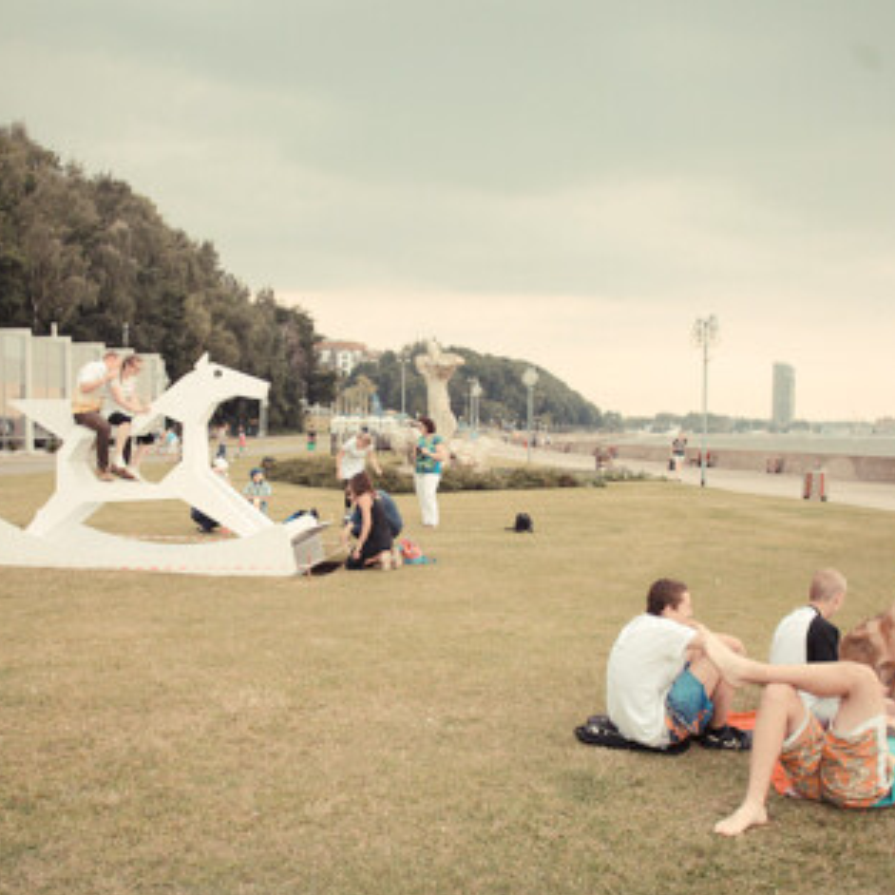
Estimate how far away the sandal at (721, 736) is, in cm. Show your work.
Edge pixels: (698, 736), (752, 740)
Physical size ≈ 33.1 cm
Size in the image = √((752 − 698)² + (740 − 736)²) = 54 px
Focal length ≈ 930 px
Distance from the camera = focal length × physical size ÷ size in the image = 930 × 33.1 ÷ 54 = 570.1 cm
